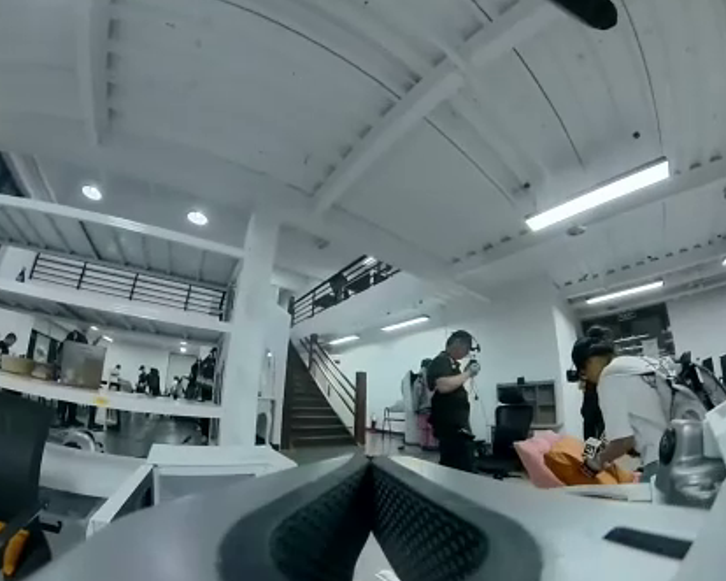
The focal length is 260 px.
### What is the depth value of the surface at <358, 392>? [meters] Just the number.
4.310

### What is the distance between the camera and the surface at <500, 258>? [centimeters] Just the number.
293.8

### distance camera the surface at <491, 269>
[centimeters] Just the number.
357.0

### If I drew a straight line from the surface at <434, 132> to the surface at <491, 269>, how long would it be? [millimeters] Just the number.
2367

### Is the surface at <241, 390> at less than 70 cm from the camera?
no

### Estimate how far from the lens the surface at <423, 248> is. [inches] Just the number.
126.0

